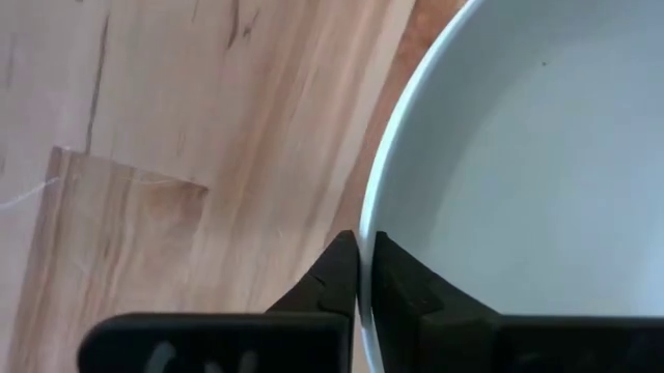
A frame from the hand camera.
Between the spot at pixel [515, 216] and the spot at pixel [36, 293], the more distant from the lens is the spot at pixel [515, 216].
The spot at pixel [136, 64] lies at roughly 9.4 cm from the camera.
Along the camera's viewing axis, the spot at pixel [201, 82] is 10.0 cm out.
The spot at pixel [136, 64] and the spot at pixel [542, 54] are 13.3 cm apart.
